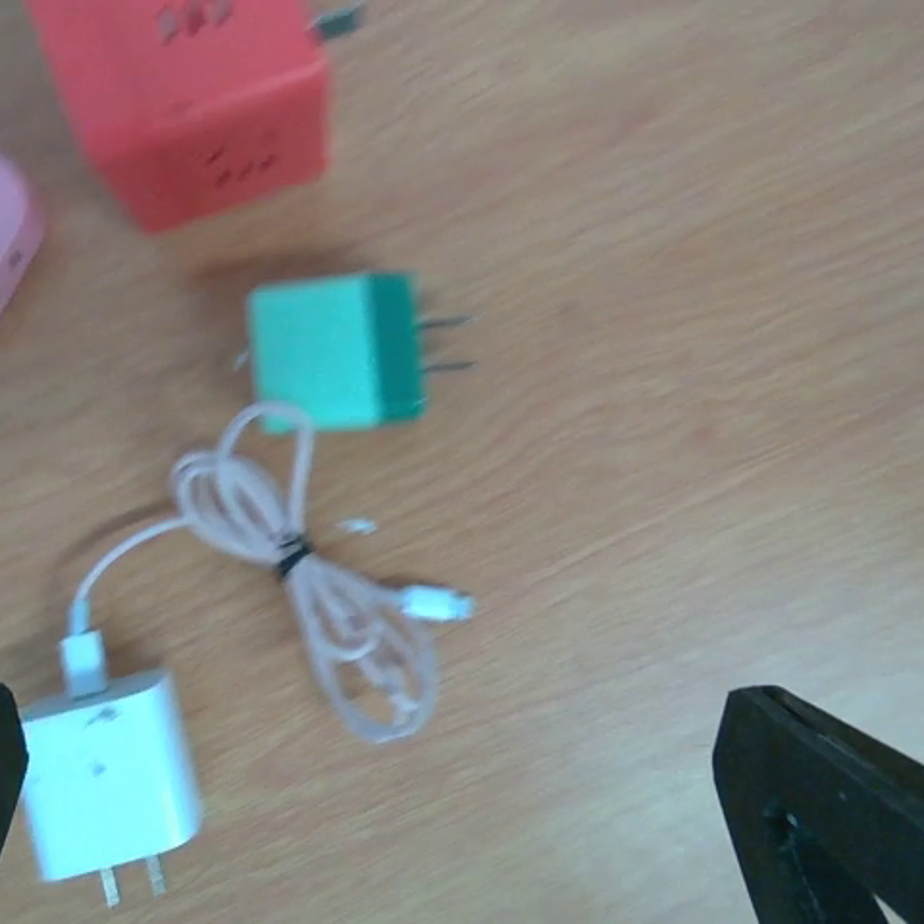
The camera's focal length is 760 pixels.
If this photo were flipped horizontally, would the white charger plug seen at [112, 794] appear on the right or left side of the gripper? right
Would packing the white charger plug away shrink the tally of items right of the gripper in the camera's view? no
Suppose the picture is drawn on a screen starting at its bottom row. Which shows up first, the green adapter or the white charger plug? the white charger plug
